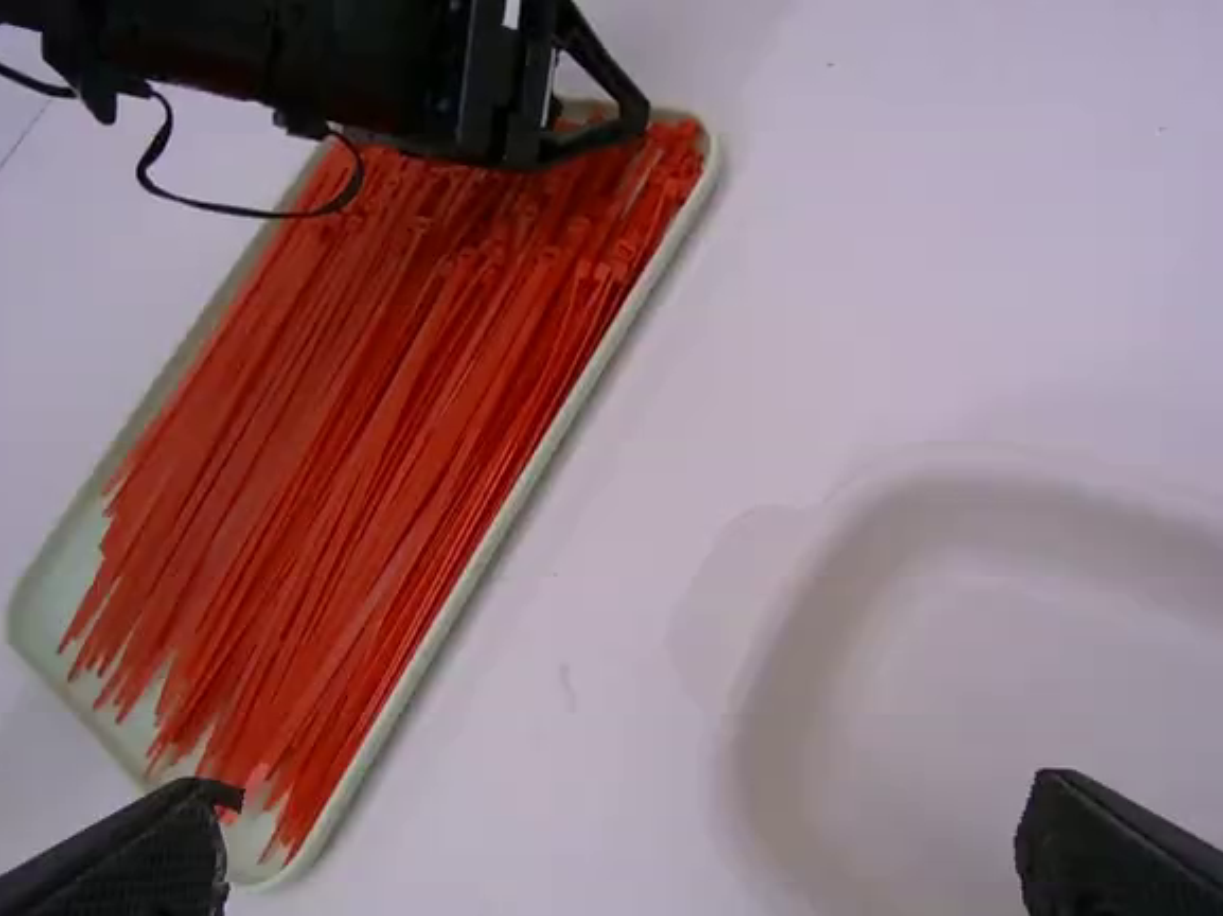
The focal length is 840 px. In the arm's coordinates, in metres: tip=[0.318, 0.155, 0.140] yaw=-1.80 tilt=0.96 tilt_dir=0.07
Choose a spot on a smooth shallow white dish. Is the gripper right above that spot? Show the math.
Smooth shallow white dish: pixel (959, 635)
Going straight down, the gripper lands at: (863, 878)
Offset right in the picture ≈ 0.037 m
Offset up in the picture ≈ 0.068 m
Picture right, in the arm's axes = (cos(yaw), sin(yaw)) = (cos(-1.80), sin(-1.80)) = (-0.227, -0.974)
Picture up, in the arm's axes = (-sin(yaw), cos(yaw)) = (0.974, -0.227)
Move = offset right × picture right + offset up × picture up = 0.037 × (-0.227, -0.974) + 0.068 × (0.974, -0.227) = (0.058, -0.051) m
Target = tip + move = (0.318, 0.155) + (0.058, -0.051) = (0.376, 0.104) m
Length of the move = √(0.058² + (-0.051)²) = 0.077 m
Lined up (within 0.02 m)? 0.077 ≥ 0.02, so no
